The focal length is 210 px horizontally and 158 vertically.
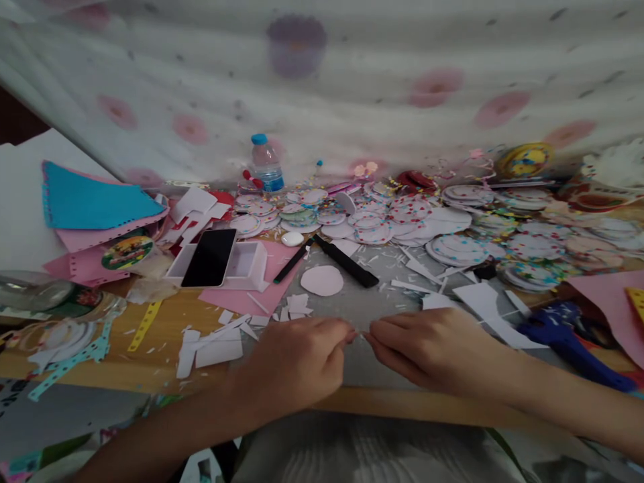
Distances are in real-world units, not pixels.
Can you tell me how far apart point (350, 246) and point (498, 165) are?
419 millimetres

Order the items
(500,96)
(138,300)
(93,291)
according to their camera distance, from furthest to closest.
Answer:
(500,96) → (138,300) → (93,291)

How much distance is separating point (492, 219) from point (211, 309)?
0.59 m

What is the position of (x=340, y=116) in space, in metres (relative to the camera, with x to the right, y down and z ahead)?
(0.033, -0.325, 0.428)

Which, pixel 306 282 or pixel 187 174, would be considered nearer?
pixel 306 282

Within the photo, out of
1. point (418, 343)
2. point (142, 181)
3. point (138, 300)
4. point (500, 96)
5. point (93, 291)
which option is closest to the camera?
point (418, 343)

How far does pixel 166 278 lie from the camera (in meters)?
0.35

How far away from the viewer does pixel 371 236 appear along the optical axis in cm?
46.1

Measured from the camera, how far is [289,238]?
0.47 metres

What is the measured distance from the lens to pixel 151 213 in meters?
0.44

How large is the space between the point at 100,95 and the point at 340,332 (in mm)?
661

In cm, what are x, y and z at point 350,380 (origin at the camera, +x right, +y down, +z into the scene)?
(3.8, 25.7, 30.8)

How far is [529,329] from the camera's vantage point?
34.1 centimetres

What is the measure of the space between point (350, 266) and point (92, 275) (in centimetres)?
52.2

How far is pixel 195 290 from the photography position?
0.39 meters

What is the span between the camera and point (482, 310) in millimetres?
349

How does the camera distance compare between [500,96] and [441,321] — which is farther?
[500,96]

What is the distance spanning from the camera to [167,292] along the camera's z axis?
1.240 feet

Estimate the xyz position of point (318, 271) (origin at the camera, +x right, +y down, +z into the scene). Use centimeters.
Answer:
(-0.9, 7.6, 41.9)

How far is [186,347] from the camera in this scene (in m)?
0.32

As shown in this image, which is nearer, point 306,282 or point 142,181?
point 306,282

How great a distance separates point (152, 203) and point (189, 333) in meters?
0.41

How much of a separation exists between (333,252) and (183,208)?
1.309 ft
